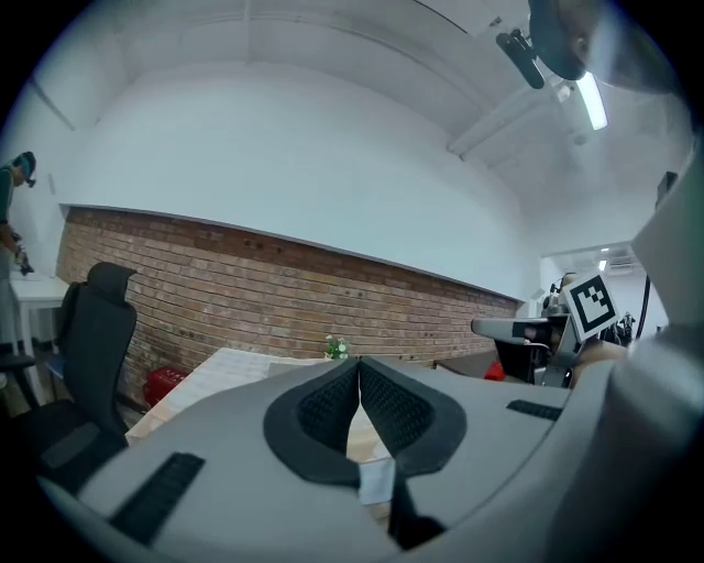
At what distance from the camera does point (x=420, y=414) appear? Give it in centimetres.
roughly 5.7 cm
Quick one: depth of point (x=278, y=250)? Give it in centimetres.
roughly 91.3 cm
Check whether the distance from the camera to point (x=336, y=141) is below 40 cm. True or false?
false
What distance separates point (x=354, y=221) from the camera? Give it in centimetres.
roughly 92.8 cm
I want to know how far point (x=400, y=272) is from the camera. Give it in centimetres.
roughly 118.5 cm
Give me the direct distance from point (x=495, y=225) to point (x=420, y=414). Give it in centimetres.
roughly 228.8 cm
